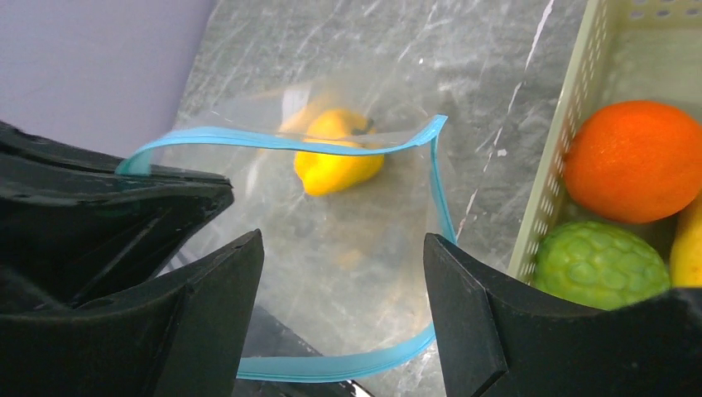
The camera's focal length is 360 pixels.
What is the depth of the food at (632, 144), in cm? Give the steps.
Real span ~ 7.4 cm
Edge pixels: (632, 101), (632, 222)
Apparent span = 222 - 101 = 121 px
Distance = focal length * real span / apparent span = 360 * 7.4 / 121 = 22.0 cm
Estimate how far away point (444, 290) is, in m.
0.114
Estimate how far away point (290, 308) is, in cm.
41.0
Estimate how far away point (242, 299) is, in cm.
12.4
